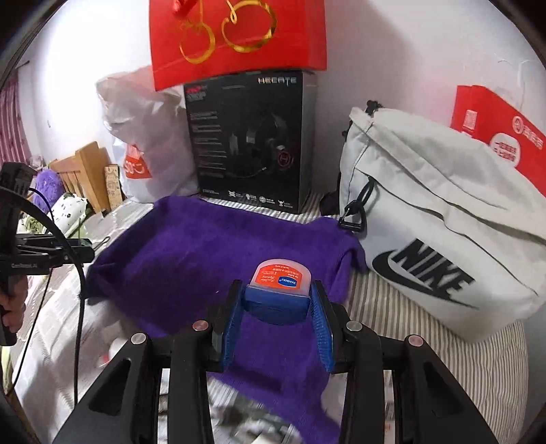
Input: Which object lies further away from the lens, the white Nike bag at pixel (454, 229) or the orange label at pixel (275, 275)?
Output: It would be the white Nike bag.
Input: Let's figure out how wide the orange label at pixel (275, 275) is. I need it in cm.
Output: Around 1.3 cm, I'd say.
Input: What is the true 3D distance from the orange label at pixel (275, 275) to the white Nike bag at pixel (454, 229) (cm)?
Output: Straight line: 18.0 cm.
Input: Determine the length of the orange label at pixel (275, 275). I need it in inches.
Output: I make the orange label at pixel (275, 275) about 1.0 in.
